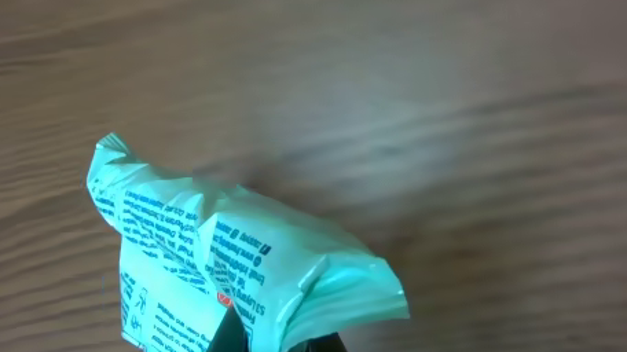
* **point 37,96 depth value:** 25 centimetres
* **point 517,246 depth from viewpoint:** 20 centimetres
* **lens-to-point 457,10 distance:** 21 centimetres
